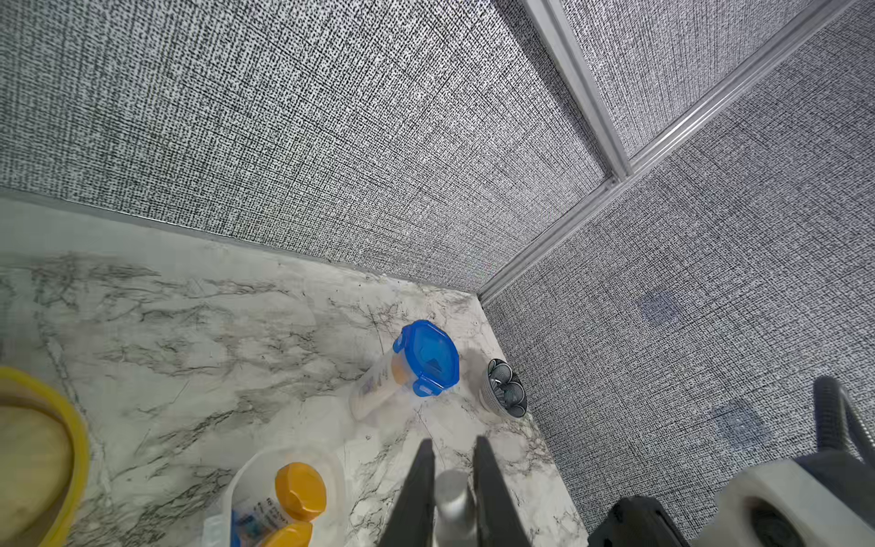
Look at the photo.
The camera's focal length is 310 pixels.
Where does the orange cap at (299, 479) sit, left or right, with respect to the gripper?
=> Left
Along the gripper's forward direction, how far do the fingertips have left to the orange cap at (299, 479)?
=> 7.1cm
